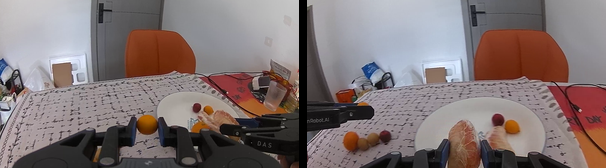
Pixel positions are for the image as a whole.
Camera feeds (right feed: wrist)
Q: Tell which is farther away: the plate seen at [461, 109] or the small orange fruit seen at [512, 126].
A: plate
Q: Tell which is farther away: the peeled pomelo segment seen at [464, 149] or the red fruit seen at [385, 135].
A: red fruit
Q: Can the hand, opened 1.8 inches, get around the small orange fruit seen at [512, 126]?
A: Yep
